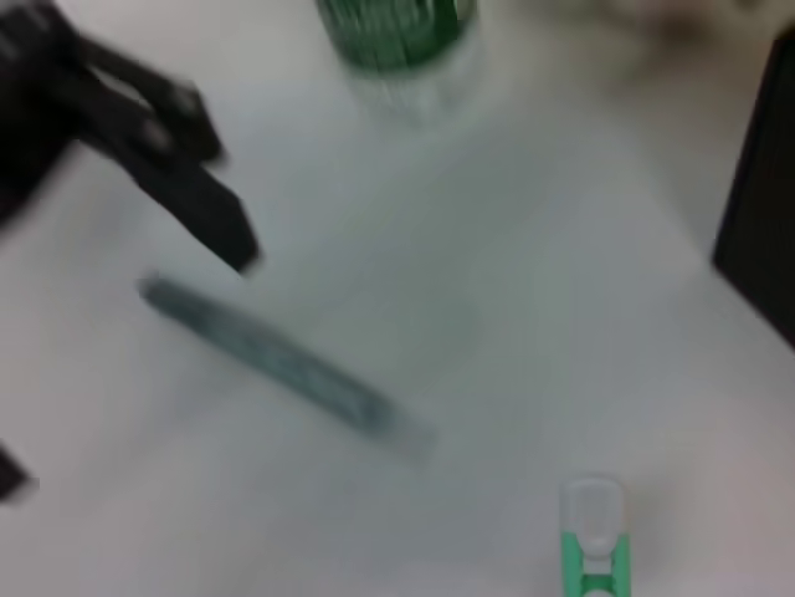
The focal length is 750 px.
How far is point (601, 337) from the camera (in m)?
0.255
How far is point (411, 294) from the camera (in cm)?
27.6
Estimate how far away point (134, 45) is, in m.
0.347
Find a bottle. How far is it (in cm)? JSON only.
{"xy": [410, 52], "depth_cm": 27.8}
